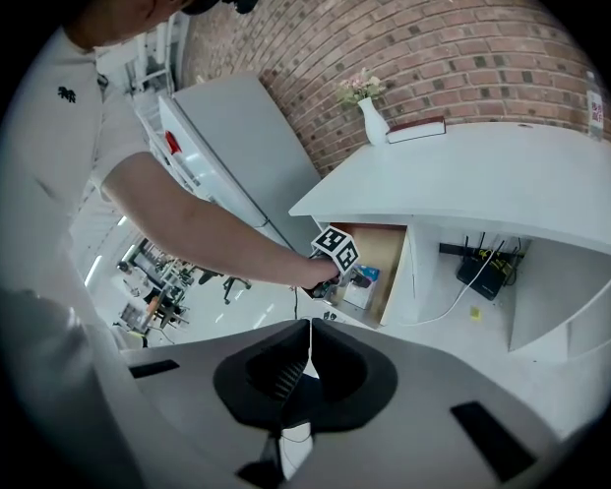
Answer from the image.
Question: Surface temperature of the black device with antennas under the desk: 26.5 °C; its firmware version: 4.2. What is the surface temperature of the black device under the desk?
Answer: 26.5 °C

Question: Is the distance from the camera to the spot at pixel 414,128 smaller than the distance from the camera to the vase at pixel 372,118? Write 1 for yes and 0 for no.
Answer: 1

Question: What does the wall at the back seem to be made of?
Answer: Reddish-brown brick

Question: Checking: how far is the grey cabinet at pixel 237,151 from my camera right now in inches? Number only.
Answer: 26.2

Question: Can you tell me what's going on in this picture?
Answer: A person in a white T-shirt reaches into an open drawer of a white desk by a brick wall, with a black gripper in the foreground.

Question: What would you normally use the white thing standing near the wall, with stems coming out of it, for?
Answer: Holding flowers

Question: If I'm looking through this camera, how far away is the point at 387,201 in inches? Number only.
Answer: 10.3

